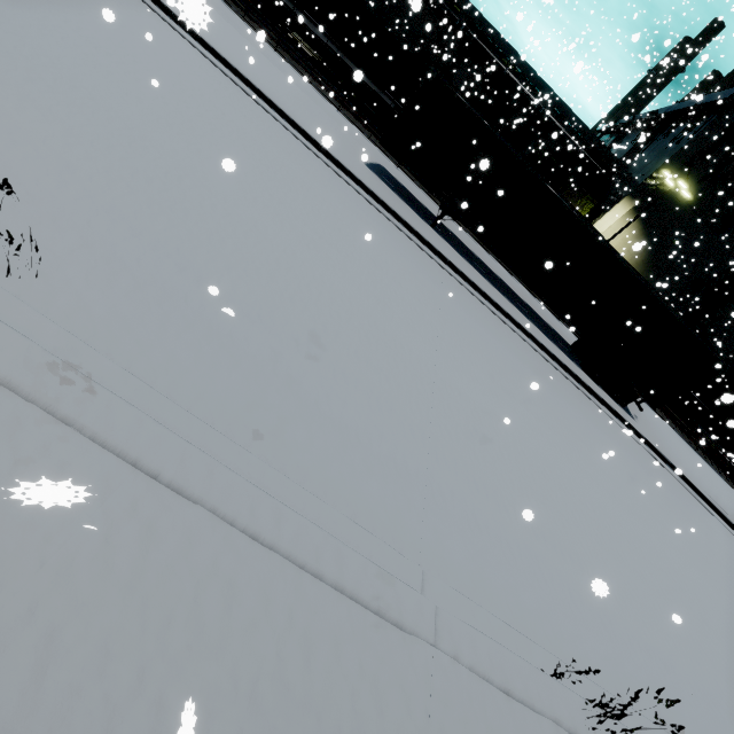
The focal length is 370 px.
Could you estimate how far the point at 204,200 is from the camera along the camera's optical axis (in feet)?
18.9

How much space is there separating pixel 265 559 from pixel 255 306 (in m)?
3.19

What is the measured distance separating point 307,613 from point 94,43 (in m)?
10.0

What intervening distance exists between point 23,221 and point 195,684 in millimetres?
4169

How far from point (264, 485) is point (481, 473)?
3767mm

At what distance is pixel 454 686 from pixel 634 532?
7609mm

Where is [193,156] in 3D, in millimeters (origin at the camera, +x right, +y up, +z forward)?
(-3050, 3694, 6441)

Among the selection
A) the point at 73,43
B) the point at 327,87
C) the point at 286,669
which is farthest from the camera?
the point at 327,87

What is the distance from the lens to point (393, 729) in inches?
98.0

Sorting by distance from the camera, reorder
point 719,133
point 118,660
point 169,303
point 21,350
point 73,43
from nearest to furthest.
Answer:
point 118,660 < point 21,350 < point 169,303 < point 73,43 < point 719,133

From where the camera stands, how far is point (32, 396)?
7.78ft

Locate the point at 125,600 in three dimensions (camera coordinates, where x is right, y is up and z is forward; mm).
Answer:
(-1355, -1310, 2061)

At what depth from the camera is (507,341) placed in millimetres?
11836

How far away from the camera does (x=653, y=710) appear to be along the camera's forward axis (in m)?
4.76

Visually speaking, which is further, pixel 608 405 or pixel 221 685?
pixel 608 405

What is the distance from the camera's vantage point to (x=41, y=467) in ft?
7.22

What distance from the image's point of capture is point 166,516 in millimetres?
2441

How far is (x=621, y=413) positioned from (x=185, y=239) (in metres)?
16.1

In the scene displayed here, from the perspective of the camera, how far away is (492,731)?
9.61ft

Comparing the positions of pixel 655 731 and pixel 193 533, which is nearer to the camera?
pixel 193 533

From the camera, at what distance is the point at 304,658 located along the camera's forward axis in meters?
2.42

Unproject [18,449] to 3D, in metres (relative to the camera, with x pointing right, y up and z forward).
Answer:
(-2.07, -0.49, 2.18)

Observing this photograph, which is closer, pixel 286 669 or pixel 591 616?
pixel 286 669
